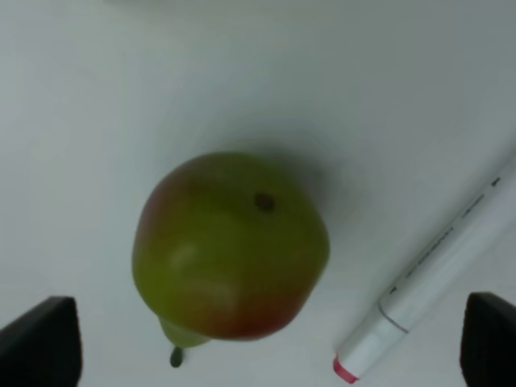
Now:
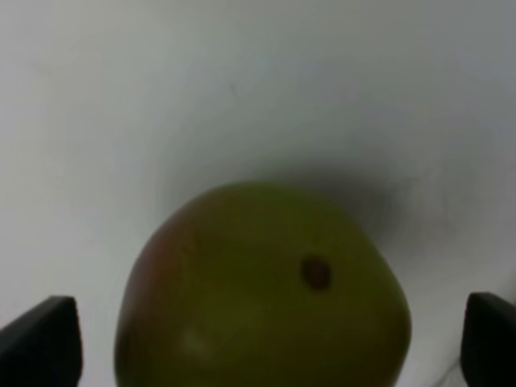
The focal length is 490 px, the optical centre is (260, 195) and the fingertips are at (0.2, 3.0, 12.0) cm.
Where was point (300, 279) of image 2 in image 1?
[253, 205]
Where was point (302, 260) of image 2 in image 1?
[256, 195]
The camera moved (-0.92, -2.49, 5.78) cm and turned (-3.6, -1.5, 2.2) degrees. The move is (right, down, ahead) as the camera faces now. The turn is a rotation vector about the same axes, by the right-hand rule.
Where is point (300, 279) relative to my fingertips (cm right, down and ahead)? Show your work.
In image 1: (253, 205)
Lens distortion: small
Without the rotation = (253, 205) rotated by (3.6, 1.5, -2.2) degrees = (266, 174)
Shift in y = 174 - 279 = -105 px
Pixels from centre = 174 - 195 = -21 px
Depth = (focal length · move down - pixels from centre · move ahead) / shift = (490 · (-2.49) - (-21) · 5.78) / (-105) = (-1220.1 - (-121.38)) / (-105) = -1098.72 / (-105) = 10.5 cm
Right of the camera = (x - centre x) · depth / focal length = (300 - 260) · 10.5 / 490 = 0.9 cm
Down from the camera = (y - centre y) · depth / focal length = (279 - 195) · 10.5 / 490 = 1.8 cm
From the fingertips = (right, down, depth) - fingertips = (0.9, 1.8, 10.5) - (0.2, 3.0, 12.0) = (0.7, -1.2, -1.5) cm
Is that point where the fingertips would close? maybe
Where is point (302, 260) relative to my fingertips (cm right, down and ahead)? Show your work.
In image 1: (256, 195)
Lens distortion: small
Without the rotation = (256, 195) rotated by (3.6, 1.5, -2.2) degrees = (268, 164)
Shift in y = 164 - 260 = -96 px
Pixels from centre = 164 - 195 = -31 px
Depth = (focal length · move down - pixels from centre · move ahead) / shift = (490 · (-2.49) - (-31) · 5.78) / (-96) = (-1220.1 - (-179.18)) / (-96) = -1040.92 / (-96) = 10.8 cm
Right of the camera = (x - centre x) · depth / focal length = (302 - 260) · 10.8 / 490 = 0.9 cm
Down from the camera = (y - centre y) · depth / focal length = (260 - 195) · 10.8 / 490 = 1.4 cm
From the fingertips = (right, down, depth) - fingertips = (0.9, 1.4, 10.8) - (0.2, 3.0, 12.0) = (0.7, -1.6, -1.2) cm
Is that point where the fingertips would close? no
